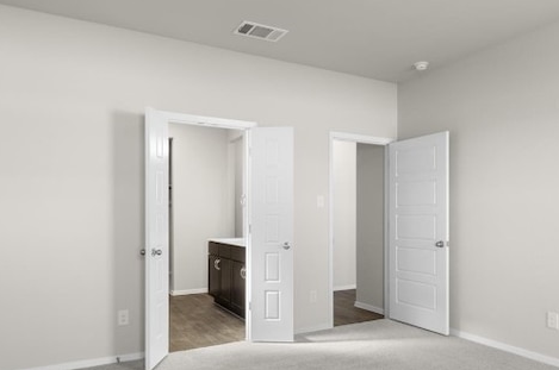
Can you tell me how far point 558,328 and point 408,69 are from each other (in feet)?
9.54

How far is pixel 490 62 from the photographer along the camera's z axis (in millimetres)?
4175

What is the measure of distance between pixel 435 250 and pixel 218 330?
8.03 feet

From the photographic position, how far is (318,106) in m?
4.74

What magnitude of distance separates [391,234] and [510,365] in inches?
75.4

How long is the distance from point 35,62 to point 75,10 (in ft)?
1.71

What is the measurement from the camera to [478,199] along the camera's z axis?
4241mm

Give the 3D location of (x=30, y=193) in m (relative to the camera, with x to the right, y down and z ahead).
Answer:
(-1.92, 0.07, 3.28)

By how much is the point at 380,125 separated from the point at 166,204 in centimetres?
276

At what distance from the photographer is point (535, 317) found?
3.67m

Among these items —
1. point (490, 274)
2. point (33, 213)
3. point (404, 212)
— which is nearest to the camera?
point (33, 213)

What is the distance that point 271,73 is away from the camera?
14.7ft

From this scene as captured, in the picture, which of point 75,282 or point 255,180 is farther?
point 255,180

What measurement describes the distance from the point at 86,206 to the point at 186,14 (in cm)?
176

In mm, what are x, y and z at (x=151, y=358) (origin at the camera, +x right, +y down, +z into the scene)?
(-1010, 1379, 3321)

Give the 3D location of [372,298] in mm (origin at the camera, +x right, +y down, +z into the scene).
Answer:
(1216, 1486, 5534)

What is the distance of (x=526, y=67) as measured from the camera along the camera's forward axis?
3.86 m

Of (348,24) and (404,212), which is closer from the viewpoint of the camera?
(348,24)

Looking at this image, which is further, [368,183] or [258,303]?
[368,183]

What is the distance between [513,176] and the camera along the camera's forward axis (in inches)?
155

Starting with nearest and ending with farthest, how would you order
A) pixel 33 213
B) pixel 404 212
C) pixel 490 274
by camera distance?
1. pixel 33 213
2. pixel 490 274
3. pixel 404 212

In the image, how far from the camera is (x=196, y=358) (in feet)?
11.8

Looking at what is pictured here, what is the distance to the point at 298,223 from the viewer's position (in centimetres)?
454
